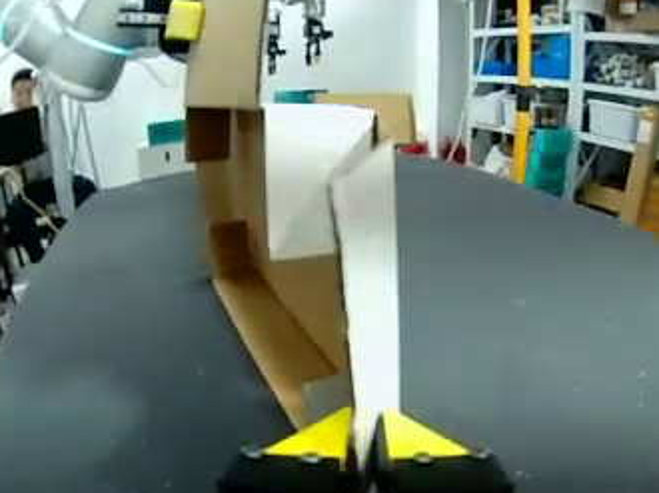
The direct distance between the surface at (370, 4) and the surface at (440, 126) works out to 1.27 meters.
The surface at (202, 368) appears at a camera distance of 0.23 meters.
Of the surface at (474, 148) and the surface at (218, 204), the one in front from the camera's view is the surface at (218, 204).
